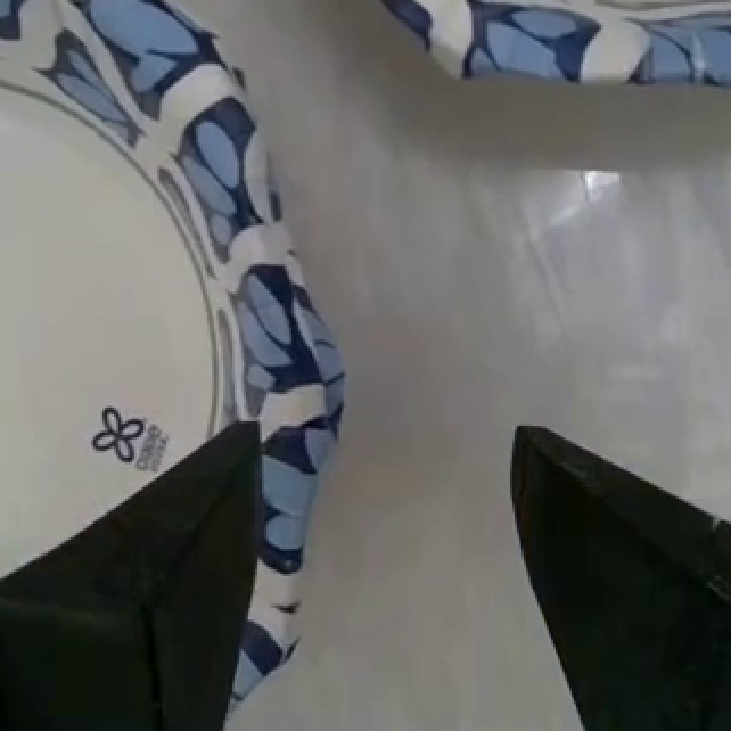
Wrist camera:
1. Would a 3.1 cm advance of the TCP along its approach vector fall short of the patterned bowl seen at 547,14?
no
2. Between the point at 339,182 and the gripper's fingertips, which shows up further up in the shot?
the point at 339,182
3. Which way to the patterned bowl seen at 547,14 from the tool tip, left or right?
right
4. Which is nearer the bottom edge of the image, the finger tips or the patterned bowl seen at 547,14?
the finger tips
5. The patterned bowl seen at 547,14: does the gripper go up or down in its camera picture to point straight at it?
up
